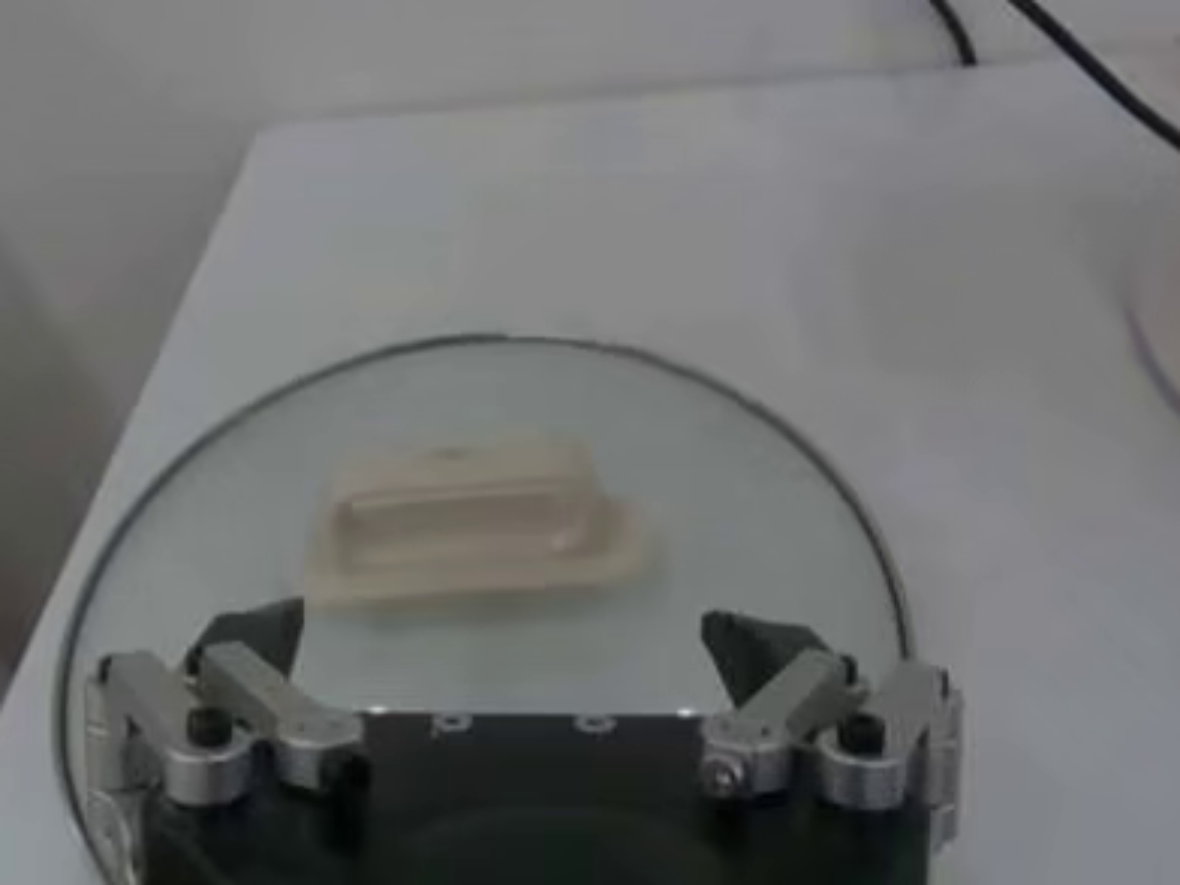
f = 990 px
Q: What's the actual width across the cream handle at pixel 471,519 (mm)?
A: 47 mm.
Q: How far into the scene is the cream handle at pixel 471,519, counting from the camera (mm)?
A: 315 mm.
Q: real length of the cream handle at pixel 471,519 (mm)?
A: 103 mm.
